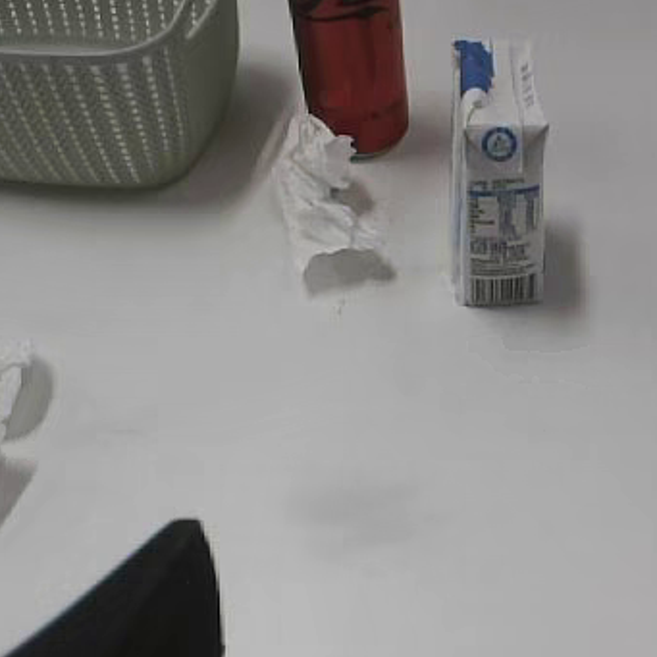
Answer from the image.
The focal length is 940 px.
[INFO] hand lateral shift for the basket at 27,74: 191 mm left
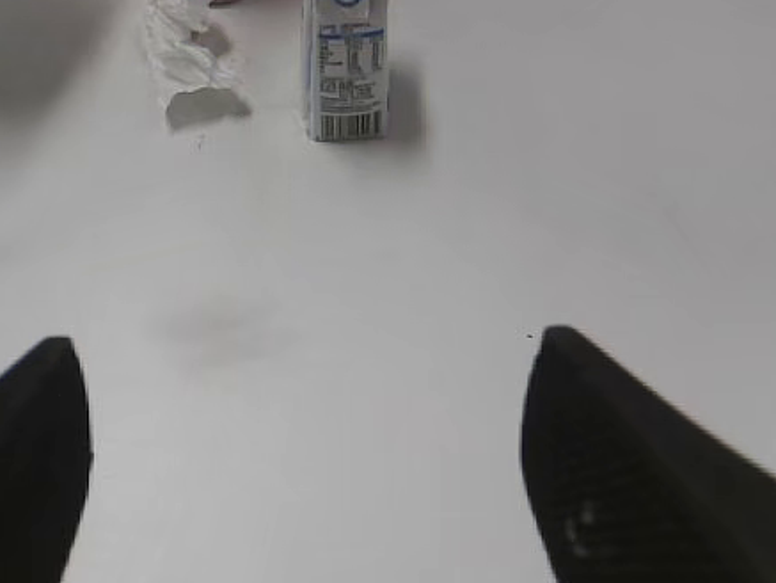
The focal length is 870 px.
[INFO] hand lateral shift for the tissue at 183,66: 61 mm left
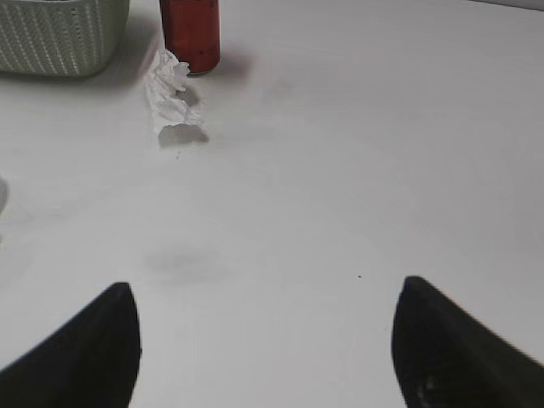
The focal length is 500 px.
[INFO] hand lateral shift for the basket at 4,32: 219 mm left
